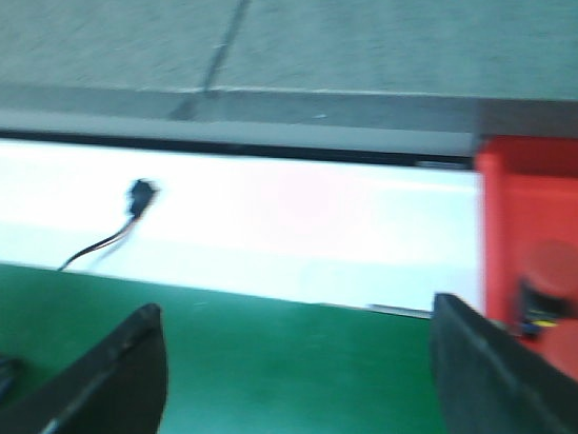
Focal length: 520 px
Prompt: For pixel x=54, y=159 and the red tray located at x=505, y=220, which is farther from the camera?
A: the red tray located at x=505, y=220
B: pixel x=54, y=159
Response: B: pixel x=54, y=159

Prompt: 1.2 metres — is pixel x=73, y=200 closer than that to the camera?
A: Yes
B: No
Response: A: Yes

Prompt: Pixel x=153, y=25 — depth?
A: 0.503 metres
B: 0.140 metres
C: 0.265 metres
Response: A: 0.503 metres

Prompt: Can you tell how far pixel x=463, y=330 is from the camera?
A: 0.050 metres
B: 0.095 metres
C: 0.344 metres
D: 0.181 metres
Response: B: 0.095 metres

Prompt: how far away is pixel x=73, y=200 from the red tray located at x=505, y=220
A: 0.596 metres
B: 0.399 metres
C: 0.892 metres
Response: B: 0.399 metres

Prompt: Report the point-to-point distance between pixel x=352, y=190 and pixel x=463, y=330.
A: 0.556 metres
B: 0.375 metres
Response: B: 0.375 metres

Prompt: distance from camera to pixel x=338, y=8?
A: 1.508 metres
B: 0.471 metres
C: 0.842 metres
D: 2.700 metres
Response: B: 0.471 metres

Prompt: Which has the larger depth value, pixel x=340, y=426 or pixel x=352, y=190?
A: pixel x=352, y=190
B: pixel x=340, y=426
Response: A: pixel x=352, y=190

